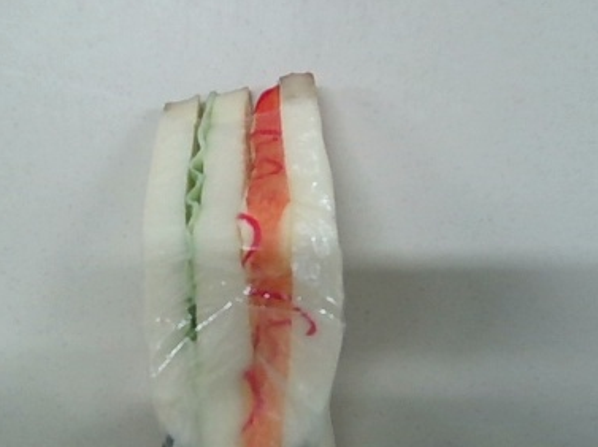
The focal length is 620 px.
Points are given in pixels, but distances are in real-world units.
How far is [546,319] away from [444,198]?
0.056 m

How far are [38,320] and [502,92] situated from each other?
0.577 ft

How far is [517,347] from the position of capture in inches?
8.51

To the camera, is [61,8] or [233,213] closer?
[233,213]

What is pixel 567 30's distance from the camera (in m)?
0.206

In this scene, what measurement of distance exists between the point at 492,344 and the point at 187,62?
0.467 feet

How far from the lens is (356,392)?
0.215 metres

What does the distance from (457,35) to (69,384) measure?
178mm

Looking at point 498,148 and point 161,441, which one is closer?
point 161,441

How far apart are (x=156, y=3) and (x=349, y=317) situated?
12.3 centimetres

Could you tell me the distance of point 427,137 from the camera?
0.208 meters

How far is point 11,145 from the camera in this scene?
8.02 inches

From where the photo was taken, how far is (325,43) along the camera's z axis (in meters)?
0.204

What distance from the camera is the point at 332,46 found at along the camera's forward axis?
0.670 ft

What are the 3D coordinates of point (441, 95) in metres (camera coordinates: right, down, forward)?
(0.048, -0.043, 0.207)

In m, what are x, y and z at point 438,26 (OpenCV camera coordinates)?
(0.046, -0.066, 0.205)

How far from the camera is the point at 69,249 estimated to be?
0.682 feet

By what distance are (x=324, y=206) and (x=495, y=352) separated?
0.108 meters

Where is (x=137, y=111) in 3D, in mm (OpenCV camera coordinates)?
(-54, -37, 204)

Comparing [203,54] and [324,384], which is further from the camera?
[203,54]

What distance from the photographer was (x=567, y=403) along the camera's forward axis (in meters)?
0.219
